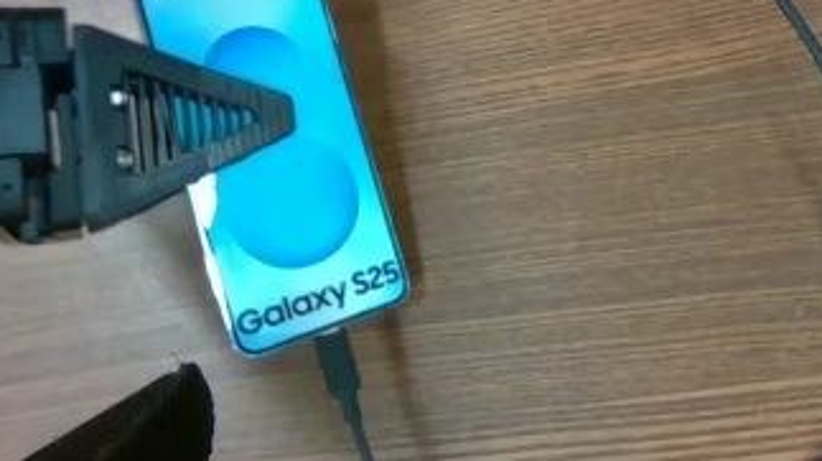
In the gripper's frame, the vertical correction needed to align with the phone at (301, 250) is 106 mm down.
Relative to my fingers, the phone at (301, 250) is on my left.
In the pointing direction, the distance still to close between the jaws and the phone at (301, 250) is 190 mm.
